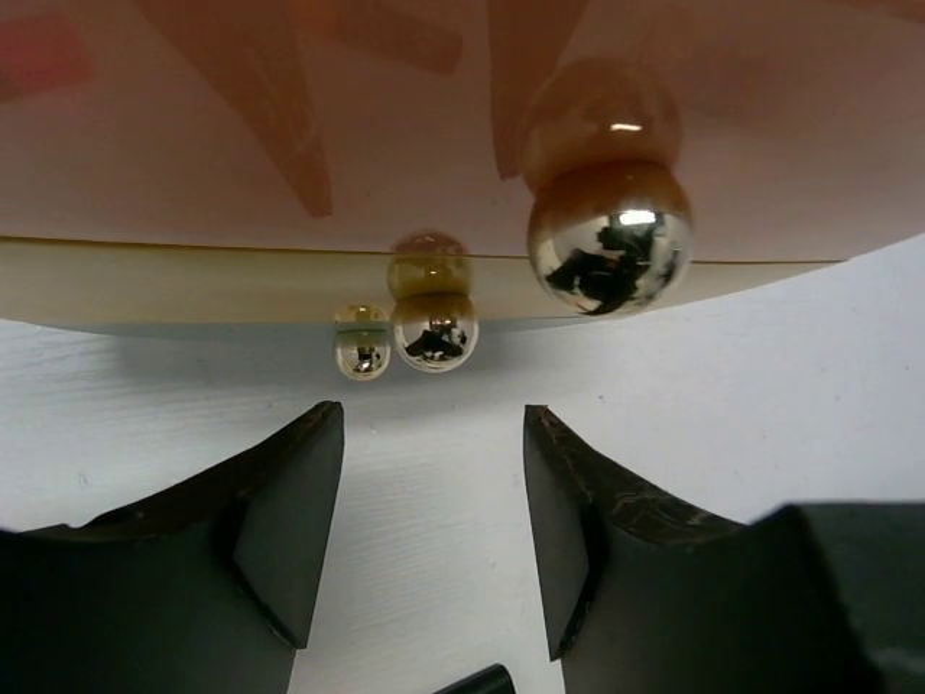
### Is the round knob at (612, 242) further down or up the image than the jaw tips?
Up

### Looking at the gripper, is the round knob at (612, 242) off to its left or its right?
Right

